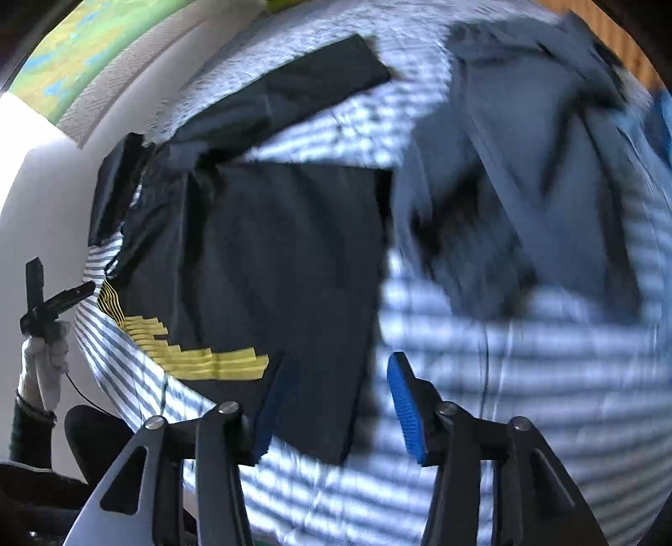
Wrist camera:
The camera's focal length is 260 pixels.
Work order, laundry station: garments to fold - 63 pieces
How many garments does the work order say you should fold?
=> 63 pieces
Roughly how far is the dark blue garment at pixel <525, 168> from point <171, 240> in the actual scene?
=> approx. 34.0 cm
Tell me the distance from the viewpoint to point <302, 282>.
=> approx. 18.1 cm
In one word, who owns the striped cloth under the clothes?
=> Unknown
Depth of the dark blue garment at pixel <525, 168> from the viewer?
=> approx. 9.2 cm
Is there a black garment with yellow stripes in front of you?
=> Yes, a black garment with yellow stripes is lying there.
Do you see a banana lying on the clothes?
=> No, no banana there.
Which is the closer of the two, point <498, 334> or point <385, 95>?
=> point <498, 334>
